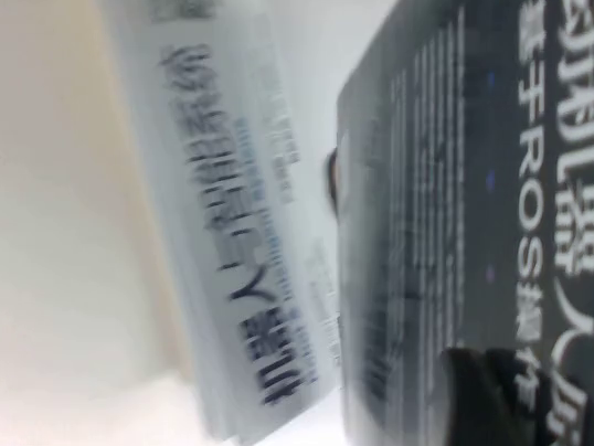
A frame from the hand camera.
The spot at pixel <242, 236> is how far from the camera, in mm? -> 330 millimetres
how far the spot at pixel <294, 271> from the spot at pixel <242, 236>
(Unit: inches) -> 1.4 inches
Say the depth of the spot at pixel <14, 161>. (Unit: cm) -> 29.6 centimetres
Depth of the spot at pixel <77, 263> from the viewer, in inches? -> 12.0 inches
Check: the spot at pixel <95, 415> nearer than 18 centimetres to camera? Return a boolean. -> false
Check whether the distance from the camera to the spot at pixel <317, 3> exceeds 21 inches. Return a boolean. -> false
